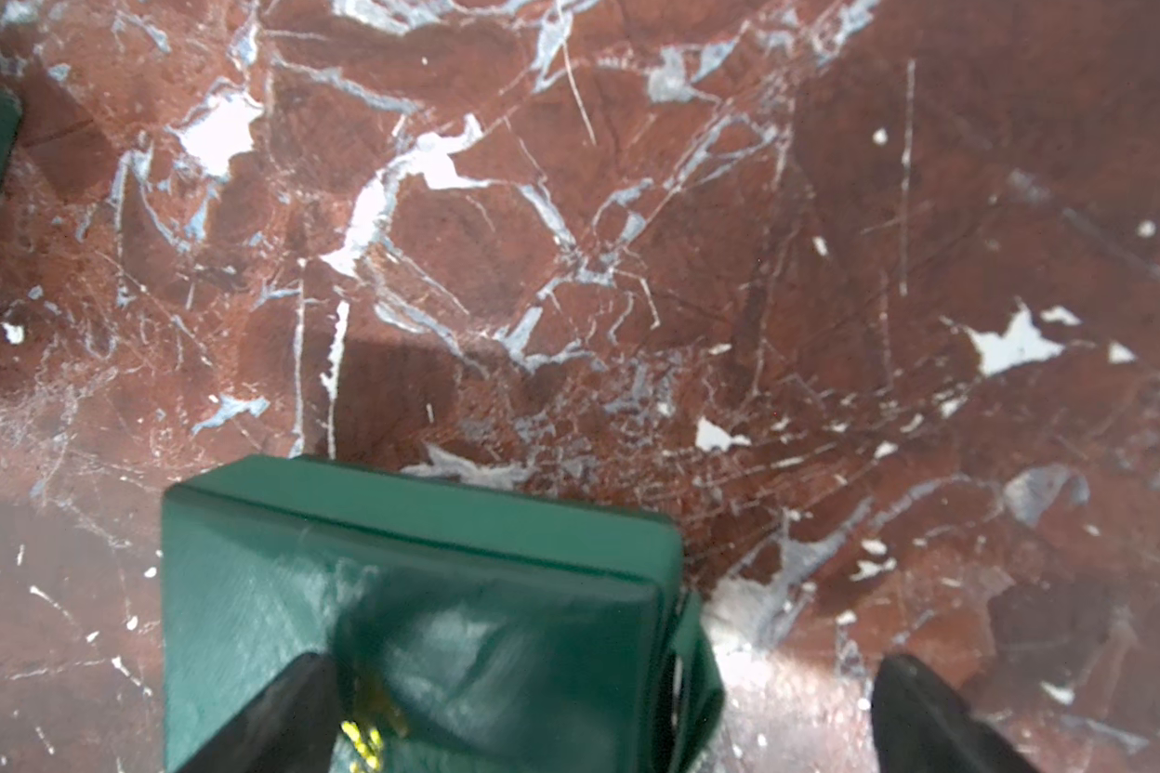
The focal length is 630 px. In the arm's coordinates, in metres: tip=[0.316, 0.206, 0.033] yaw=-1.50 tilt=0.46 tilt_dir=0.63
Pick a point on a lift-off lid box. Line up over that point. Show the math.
Lift-off lid box: at (425, 631)
Spot straight below the gripper: (601, 680)
Error right in the image ≈ -0.025 m
Error up in the image ≈ 0.008 m
Image right, in the arm's axes = (cos(yaw), sin(yaw)) = (cos(-1.50), sin(-1.50)) = (0.071, -0.997)
Image up, in the arm's axes = (-sin(yaw), cos(yaw)) = (0.997, 0.071)
Move = error right × image right + error up × image up = -0.025 × (0.071, -0.997) + 0.008 × (0.997, 0.071) = (0.006, 0.025) m
Goal = tip + move = (0.316, 0.206) + (0.006, 0.025) = (0.322, 0.231) m
Distance to move = √(0.006² + 0.025²) = 0.026 m
Already lined up (within 0.02 m)? 0.026 ≥ 0.02, so no
